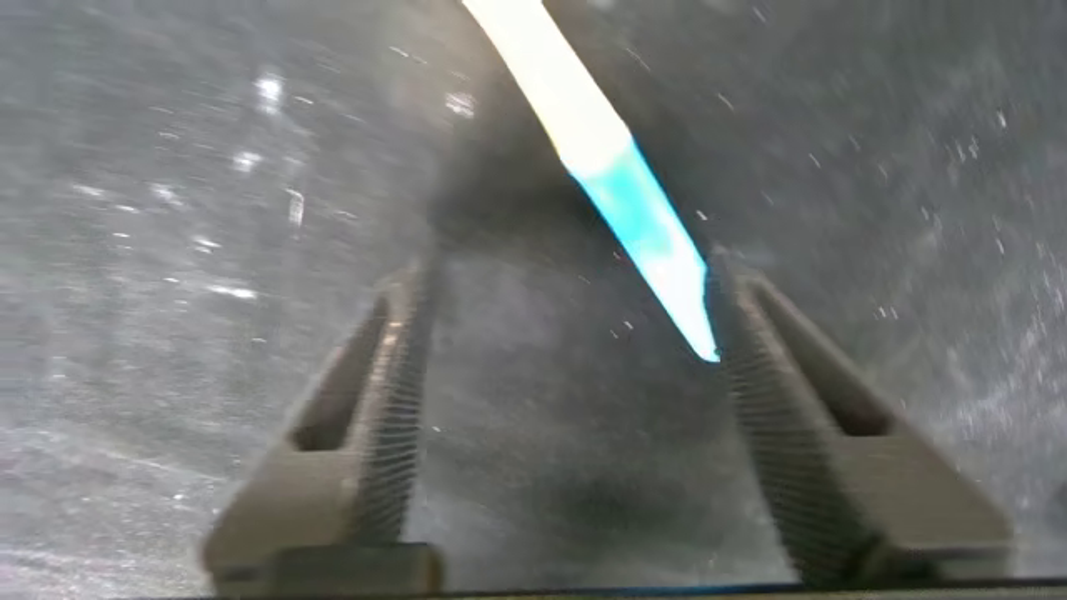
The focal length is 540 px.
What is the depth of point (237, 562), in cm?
6.3
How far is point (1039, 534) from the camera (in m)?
0.20
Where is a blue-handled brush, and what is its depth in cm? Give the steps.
Location: (587, 130)
Opposite edges: (582, 186), (638, 149)
Apparent size = √((638 − 582)² + (186 − 149)²) = 67 px
Physical size ≈ 1.5 cm
Distance = focal length × physical size / apparent size = 540 × 1.5 / 67 = 12.1 cm
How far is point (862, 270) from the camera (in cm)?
13.7
